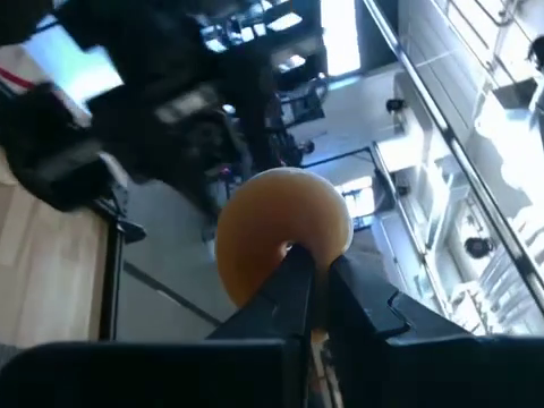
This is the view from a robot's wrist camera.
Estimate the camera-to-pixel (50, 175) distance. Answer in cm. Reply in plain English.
Maybe 19.3 cm.

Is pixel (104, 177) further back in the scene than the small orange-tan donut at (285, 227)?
Yes.

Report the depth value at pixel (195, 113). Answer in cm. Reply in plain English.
Looks like 21.0 cm.

